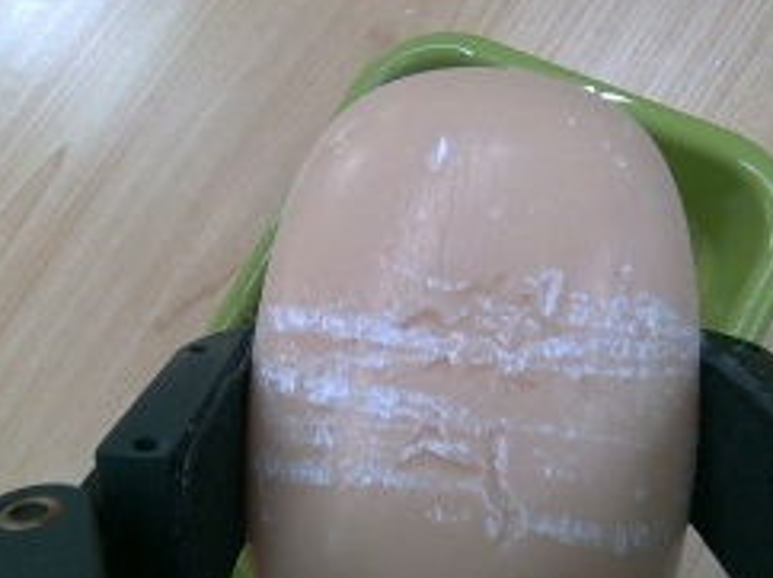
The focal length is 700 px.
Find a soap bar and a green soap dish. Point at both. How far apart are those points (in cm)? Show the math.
Soap bar: at (474, 359), depth ≈ 7.7 cm
Green soap dish: at (739, 196), depth ≈ 12.6 cm
Difference in the image plane ≈ 6.2 cm
Depth difference = 12.6 − 7.7 = 4.9 cm
Straight-line distance = √(difference in the image plane² + depth difference²) = √(6.2² + 4.9²) = 7.9 cm
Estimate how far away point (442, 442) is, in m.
0.076
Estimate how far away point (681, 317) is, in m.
0.081
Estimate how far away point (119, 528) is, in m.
0.069
